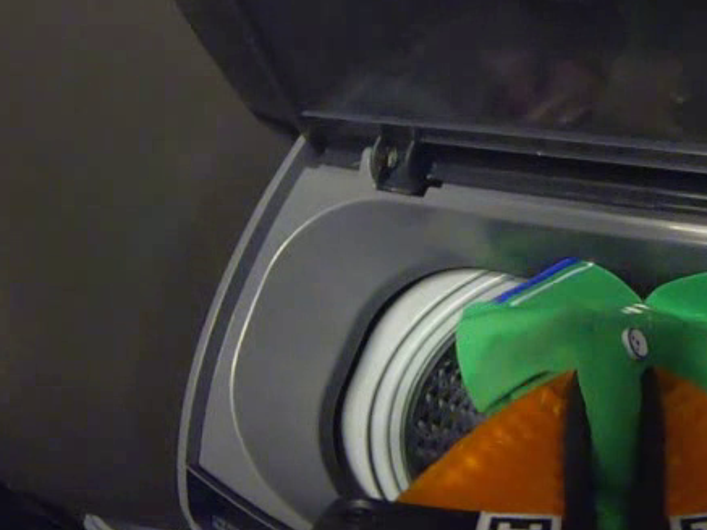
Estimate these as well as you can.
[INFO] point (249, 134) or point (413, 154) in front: point (413, 154)
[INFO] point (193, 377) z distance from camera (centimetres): 28.2
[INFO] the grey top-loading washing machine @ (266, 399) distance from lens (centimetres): 28.3
